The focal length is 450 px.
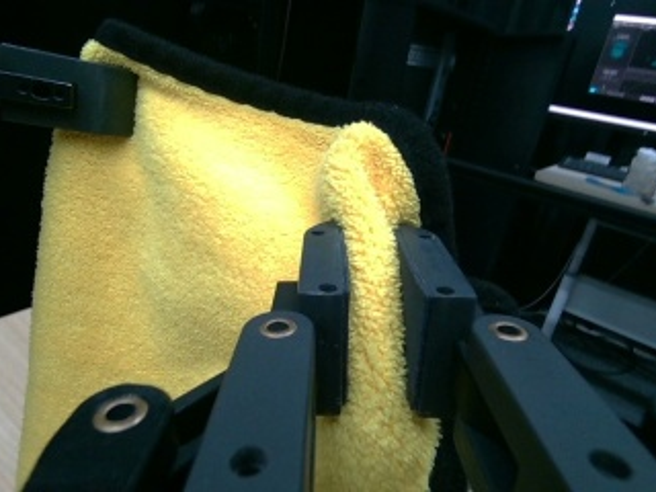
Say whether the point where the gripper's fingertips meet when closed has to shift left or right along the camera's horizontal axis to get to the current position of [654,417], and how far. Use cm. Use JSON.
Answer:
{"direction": "right", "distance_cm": 3.1}

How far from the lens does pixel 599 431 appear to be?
0.048 meters

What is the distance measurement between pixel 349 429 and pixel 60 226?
12.1cm

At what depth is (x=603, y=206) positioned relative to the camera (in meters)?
0.921

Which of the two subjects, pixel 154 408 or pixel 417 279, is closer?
pixel 154 408

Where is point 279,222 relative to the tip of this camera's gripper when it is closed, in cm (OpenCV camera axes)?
(-2.2, -1.3, 0.6)

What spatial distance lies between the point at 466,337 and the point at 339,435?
1.18 inches

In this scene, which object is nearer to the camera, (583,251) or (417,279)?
(417,279)

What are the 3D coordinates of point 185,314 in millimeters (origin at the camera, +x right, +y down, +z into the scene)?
(-40, 19, 124)

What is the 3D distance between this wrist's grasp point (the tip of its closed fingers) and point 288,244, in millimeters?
21

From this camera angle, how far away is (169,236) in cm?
13.4

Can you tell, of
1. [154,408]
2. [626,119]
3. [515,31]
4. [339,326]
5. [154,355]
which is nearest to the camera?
[154,408]

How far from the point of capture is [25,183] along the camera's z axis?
43.90 inches

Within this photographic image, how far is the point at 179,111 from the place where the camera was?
14.6 cm

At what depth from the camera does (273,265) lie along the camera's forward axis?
113mm

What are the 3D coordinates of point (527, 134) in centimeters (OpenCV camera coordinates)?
(64.2, -35.9, 142.0)

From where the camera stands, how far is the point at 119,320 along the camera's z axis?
0.145 meters

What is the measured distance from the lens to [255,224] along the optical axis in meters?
0.119

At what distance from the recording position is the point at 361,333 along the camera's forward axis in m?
0.086

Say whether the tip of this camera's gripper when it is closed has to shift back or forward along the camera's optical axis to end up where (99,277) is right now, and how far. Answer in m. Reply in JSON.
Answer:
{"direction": "forward", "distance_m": 0.038}

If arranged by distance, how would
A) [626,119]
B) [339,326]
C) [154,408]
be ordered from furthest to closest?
[626,119], [339,326], [154,408]

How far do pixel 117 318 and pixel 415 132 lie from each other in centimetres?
11.0

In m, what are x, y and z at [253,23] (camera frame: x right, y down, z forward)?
(-0.222, -0.661, 1.320)

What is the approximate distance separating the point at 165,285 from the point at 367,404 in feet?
0.255

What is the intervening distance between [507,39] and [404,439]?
175.8 centimetres

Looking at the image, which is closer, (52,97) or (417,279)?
(417,279)

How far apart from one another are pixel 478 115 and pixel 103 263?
173.3 centimetres
